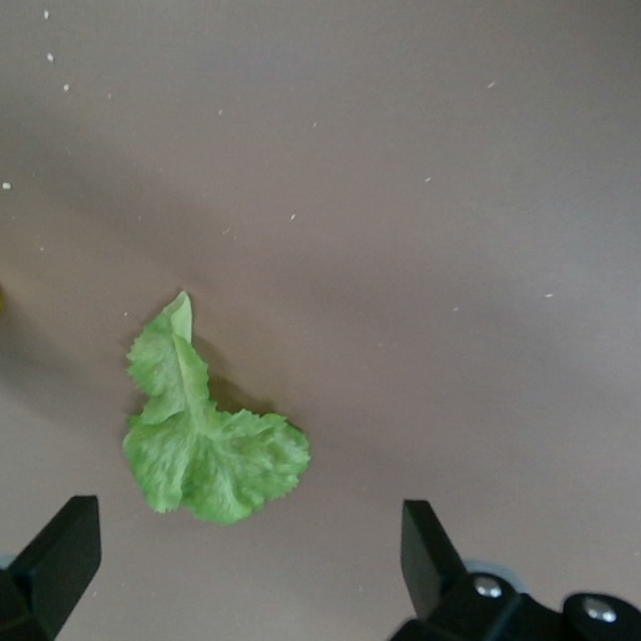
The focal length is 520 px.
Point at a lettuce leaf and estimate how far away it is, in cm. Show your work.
Pixel: (212, 461)
Edge pixels: (128, 352), (259, 508)
Size in pixels = sqrt((259 - 128)^2 + (508 - 352)^2) = 204 px
Real size ≈ 14.7 cm
Distance from the camera = focal length * real size / size in pixels = 520 * 14.7 / 204 = 37.5 cm
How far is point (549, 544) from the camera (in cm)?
37.8
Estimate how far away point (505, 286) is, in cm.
30.9
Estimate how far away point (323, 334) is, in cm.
32.6
